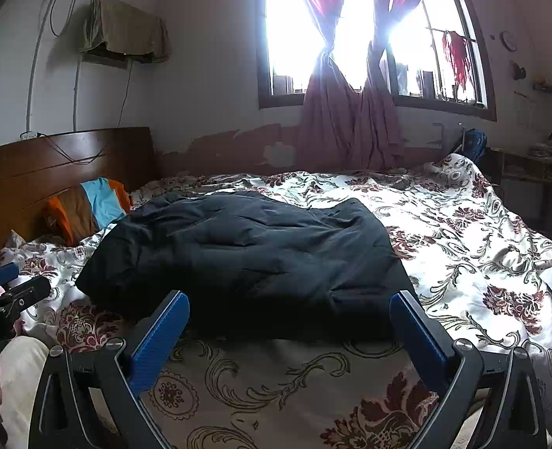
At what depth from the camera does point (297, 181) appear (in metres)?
1.21

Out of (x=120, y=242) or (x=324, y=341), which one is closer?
(x=324, y=341)

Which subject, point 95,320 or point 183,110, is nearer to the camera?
point 95,320

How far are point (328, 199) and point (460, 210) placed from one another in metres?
0.58

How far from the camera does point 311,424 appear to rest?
6.80 inches

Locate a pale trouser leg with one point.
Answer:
(23,375)

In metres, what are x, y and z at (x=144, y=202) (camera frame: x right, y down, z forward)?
(-0.793, -0.130, 1.275)

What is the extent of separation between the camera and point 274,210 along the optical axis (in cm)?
41.5

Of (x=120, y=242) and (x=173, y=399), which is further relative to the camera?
(x=120, y=242)

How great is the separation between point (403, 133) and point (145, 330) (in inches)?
64.25

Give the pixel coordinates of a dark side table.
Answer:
(532, 172)

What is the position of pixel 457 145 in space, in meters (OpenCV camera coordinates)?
(1.211, -0.537, 1.196)

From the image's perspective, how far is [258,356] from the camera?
0.25 m

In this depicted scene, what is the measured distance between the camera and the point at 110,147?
3.887ft

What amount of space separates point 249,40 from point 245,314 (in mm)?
1756

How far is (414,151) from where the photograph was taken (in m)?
1.33

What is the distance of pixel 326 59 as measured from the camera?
1257 mm

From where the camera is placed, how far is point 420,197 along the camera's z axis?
0.93 m

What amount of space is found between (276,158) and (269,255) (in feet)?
4.44
